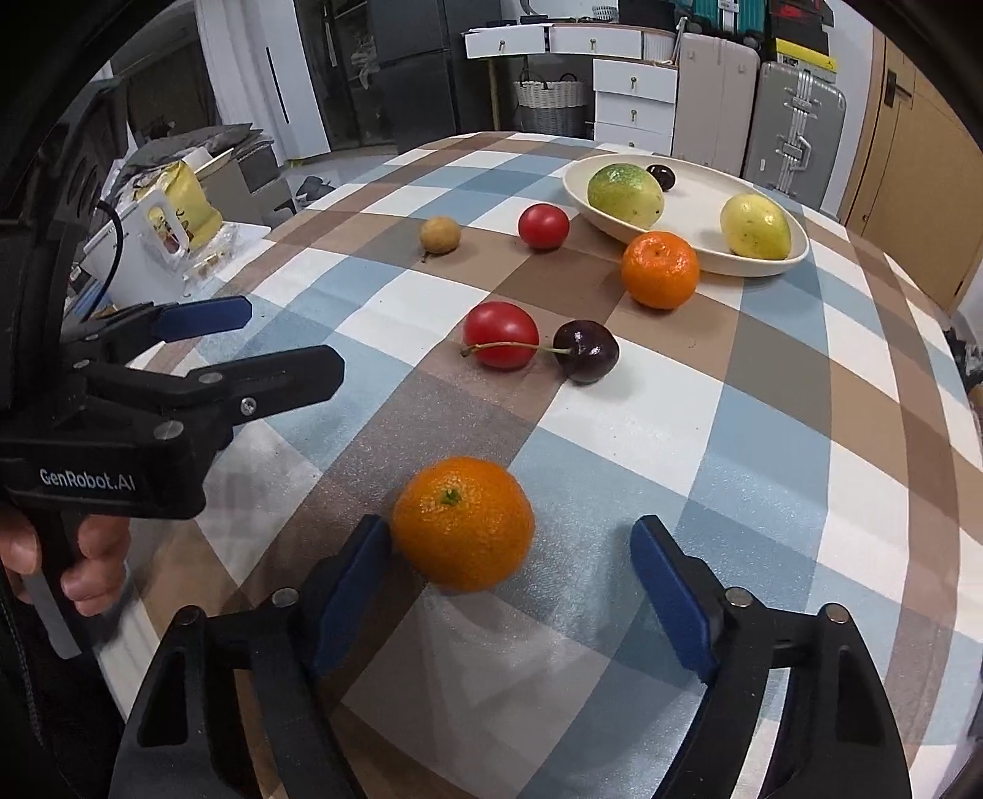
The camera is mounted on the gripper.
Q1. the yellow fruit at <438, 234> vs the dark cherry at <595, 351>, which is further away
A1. the yellow fruit

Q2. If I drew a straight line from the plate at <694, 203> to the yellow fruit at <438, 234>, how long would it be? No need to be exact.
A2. 22 centimetres

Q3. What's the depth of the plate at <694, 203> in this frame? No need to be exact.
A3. 26 centimetres

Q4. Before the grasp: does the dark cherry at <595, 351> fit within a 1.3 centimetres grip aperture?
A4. no

